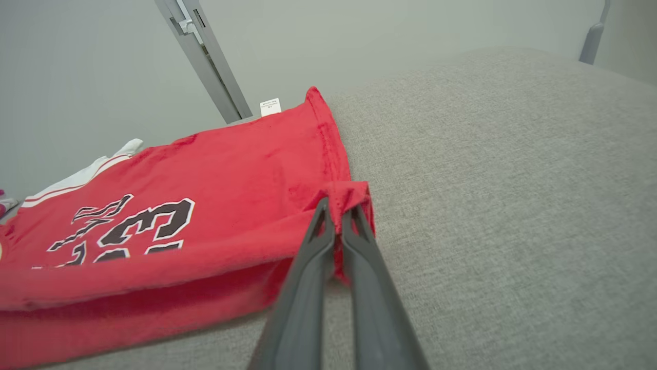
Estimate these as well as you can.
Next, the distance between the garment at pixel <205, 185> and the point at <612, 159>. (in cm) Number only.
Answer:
31.3
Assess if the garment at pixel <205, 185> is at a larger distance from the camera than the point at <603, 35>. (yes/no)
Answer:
no
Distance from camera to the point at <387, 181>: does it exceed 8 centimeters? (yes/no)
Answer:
yes
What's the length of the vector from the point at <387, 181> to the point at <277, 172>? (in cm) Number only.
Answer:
9.5
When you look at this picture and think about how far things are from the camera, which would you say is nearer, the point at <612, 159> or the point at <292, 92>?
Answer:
point at <612, 159>
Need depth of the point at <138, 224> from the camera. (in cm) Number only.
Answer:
21.3
